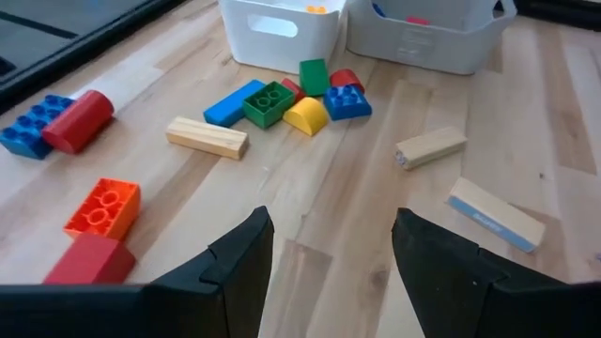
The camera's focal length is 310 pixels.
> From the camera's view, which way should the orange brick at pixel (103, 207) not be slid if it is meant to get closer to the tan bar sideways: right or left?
left
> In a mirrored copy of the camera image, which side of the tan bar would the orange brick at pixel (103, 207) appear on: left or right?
right
